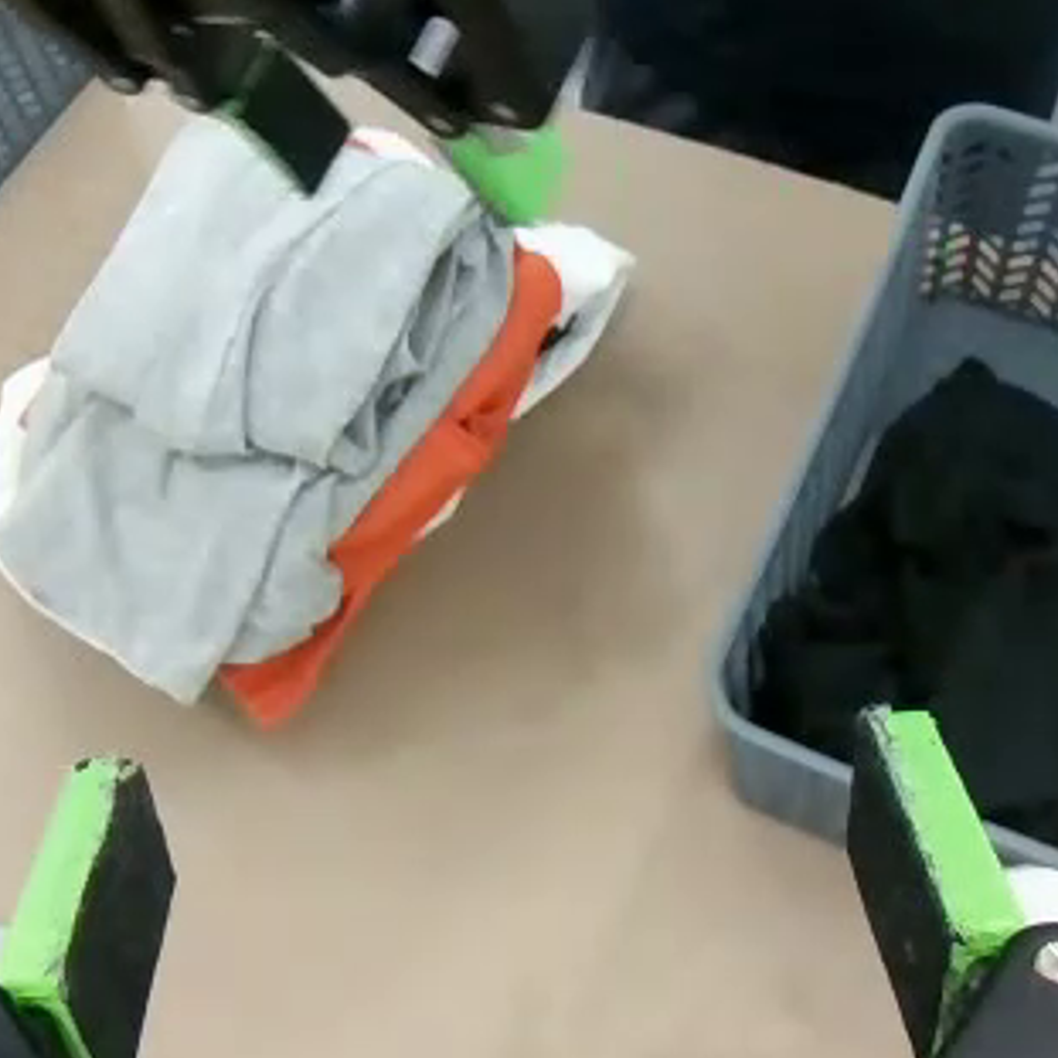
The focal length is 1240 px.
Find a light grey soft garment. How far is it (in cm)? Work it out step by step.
Position in the image: (270, 341)
Edges: (97, 640), (381, 160)
Apparent span = sqrt((381 - 97)^2 + (640 - 160)^2) = 558 px
Physical span: about 24.2 cm
Depth = focal length * physical span / apparent span = 1240 * 24.2 / 558 = 53.8 cm
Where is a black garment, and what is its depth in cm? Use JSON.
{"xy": [1025, 580], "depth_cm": 46.4}
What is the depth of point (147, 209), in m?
0.54
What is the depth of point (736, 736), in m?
0.40
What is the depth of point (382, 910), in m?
0.49
